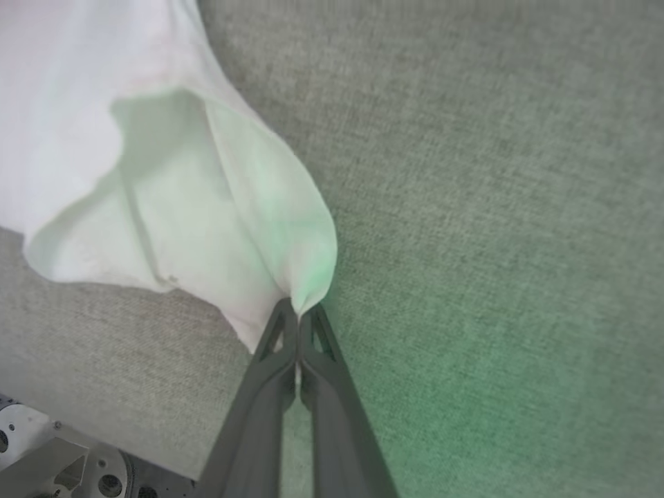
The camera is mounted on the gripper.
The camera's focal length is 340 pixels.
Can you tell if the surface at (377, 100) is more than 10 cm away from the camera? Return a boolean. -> false
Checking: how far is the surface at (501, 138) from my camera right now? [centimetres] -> About 8.7 cm from the camera.
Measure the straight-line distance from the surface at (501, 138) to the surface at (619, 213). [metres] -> approx 0.035 m
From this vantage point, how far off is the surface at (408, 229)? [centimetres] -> 9.5 cm.
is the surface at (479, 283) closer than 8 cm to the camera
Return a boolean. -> false
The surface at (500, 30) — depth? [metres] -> Around 0.082 m.
